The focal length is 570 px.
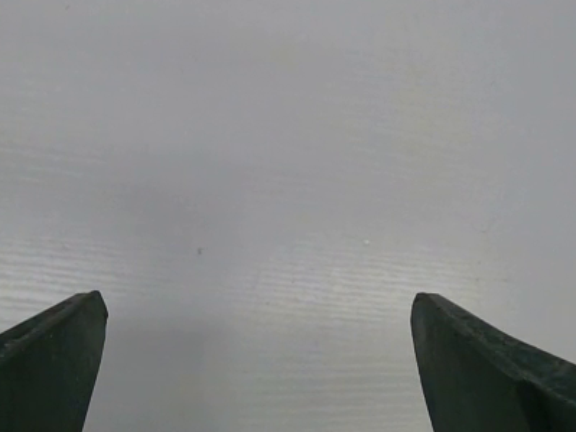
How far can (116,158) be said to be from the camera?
0.811 ft

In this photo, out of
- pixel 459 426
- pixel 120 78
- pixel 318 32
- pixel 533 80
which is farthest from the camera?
pixel 533 80

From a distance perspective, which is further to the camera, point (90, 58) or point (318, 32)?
point (318, 32)

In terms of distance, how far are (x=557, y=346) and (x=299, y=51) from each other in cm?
20.2

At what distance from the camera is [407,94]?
0.972 feet

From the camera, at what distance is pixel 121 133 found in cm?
25.0

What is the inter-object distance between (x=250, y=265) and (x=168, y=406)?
7.0cm

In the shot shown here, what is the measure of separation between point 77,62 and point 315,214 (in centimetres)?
12.7

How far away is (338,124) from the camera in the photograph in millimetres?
282

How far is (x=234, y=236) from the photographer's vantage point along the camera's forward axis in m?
0.256

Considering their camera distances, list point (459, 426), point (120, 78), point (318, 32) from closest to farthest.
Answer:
point (459, 426) < point (120, 78) < point (318, 32)

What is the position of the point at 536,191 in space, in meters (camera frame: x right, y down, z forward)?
(0.135, -0.013, 0.309)

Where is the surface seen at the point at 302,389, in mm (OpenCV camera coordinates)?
(6, 78, 251)

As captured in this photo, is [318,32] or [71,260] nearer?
[71,260]

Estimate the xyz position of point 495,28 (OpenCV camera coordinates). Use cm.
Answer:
(11.6, -10.5, 32.1)

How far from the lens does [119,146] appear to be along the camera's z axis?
0.249 meters

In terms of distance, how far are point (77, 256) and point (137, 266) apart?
0.025 m

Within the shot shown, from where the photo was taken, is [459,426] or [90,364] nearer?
[459,426]

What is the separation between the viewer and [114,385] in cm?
22.9

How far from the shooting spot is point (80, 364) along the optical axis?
131 mm

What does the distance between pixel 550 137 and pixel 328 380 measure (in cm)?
18.6

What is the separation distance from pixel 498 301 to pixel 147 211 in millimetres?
180

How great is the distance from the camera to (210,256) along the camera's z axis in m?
0.251
